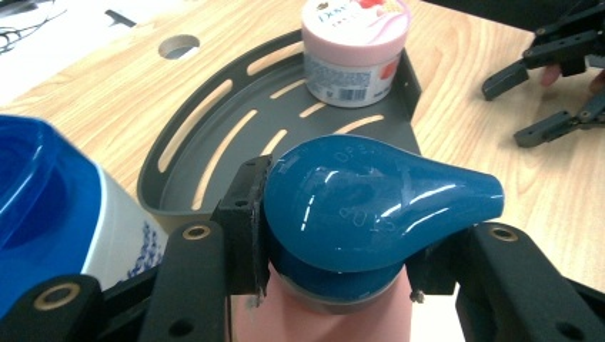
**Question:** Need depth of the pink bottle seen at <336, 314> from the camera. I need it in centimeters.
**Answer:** 9.1

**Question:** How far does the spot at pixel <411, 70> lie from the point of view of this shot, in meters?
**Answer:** 0.276

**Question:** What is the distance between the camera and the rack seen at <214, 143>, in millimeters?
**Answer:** 286

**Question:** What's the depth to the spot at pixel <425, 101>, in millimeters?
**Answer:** 309

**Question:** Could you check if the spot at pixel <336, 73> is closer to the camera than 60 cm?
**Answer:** yes

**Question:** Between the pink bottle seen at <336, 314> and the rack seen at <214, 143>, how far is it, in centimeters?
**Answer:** 22.5

